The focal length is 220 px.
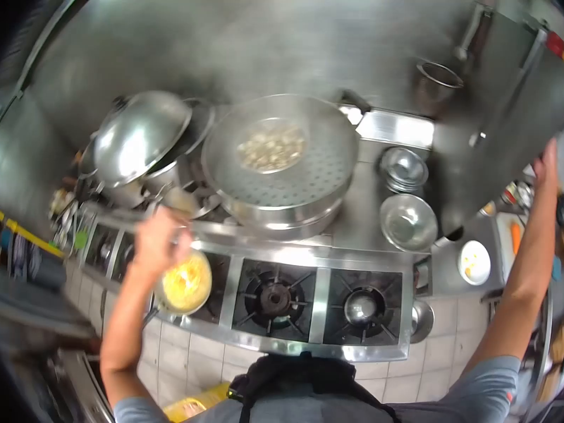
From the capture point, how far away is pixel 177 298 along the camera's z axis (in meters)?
0.759

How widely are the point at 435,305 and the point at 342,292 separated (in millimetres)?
1001

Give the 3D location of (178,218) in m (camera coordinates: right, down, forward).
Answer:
(-0.167, 0.011, 0.322)

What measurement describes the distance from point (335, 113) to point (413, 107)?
0.310 meters

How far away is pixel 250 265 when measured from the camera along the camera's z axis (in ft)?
2.803

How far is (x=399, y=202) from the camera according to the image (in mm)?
658

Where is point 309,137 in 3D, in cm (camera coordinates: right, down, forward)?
(7.7, -21.5, 60.4)

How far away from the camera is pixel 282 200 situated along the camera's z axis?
57.3cm

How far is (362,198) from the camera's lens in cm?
77.9

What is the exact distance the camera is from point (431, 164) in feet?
2.202

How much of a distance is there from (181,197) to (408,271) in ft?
2.911

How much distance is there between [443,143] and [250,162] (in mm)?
670

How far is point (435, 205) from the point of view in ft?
2.206

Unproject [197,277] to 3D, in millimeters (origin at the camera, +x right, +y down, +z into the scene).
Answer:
(-336, 256, 784)

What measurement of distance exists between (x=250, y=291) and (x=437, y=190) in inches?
32.38

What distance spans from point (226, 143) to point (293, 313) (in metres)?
0.642

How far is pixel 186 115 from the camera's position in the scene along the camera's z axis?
0.580 meters

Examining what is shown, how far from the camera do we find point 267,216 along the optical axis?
640 mm
